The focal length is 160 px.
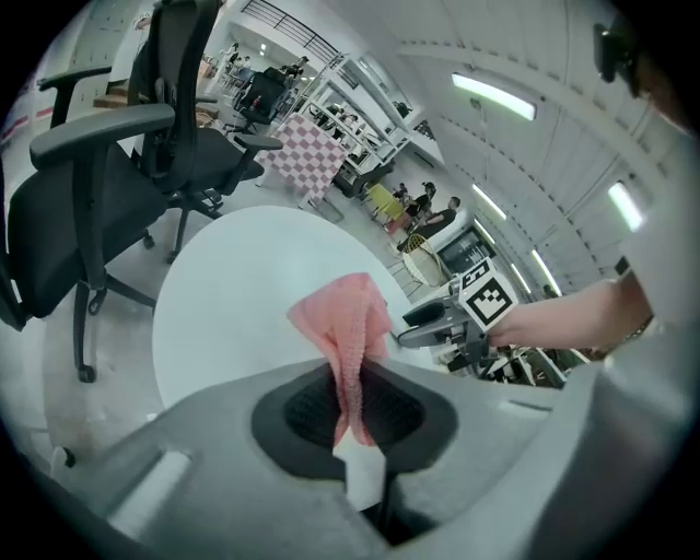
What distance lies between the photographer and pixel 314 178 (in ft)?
4.75

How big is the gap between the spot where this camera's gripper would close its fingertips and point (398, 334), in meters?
0.21

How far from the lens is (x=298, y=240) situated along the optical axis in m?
0.27

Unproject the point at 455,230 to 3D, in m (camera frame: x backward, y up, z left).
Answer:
(-3.943, 1.247, -2.870)

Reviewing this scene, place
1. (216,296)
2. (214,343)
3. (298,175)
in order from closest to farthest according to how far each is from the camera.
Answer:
(214,343), (216,296), (298,175)

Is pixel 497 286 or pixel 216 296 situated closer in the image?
pixel 216 296

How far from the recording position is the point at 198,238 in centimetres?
14.0

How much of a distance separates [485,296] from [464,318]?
4.6 centimetres

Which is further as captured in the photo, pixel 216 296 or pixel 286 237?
pixel 286 237

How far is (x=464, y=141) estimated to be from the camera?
250.1cm

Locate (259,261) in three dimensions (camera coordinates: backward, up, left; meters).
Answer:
(-0.189, 0.018, 0.109)

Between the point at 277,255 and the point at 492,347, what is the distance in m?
0.38

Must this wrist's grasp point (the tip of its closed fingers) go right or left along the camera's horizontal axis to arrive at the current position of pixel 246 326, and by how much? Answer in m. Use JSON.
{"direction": "left", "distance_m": 0.103}

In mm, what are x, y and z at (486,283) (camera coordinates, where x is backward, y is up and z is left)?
(-189, -10, -188)

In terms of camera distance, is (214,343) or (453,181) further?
(453,181)

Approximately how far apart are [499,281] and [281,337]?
0.914 ft

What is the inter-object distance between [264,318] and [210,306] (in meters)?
0.05

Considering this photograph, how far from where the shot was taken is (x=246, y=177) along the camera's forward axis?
0.66m

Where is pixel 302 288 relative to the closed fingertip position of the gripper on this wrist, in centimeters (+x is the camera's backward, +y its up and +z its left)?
(-10.7, 3.8, 7.0)

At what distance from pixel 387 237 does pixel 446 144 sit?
299.6cm

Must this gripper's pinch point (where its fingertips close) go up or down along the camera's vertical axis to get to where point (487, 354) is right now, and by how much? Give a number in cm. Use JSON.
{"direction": "down", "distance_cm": 8.0}

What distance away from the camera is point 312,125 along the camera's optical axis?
1068mm

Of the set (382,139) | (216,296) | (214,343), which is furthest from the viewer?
(382,139)

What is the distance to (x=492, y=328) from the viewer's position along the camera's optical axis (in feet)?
0.66

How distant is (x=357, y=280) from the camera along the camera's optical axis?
4.57 inches

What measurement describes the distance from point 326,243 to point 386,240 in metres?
3.06

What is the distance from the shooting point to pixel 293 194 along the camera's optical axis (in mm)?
1767
